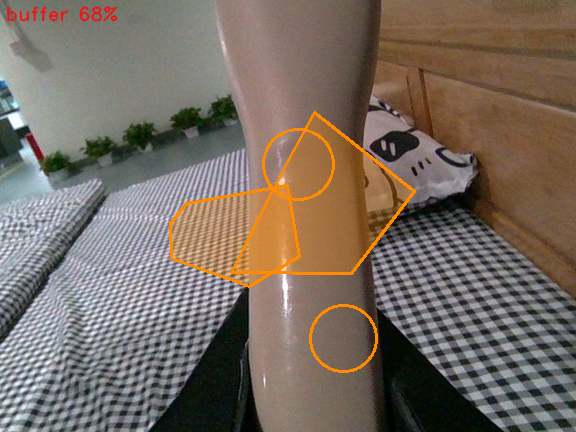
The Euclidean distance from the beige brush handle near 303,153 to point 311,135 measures 4 mm.
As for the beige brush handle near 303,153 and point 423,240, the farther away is point 423,240.
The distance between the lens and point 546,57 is 518 mm.
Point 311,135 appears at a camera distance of 86 mm.
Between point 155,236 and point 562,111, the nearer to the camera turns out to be point 562,111.
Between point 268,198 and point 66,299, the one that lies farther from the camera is point 66,299.
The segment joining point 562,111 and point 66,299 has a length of 996 mm.
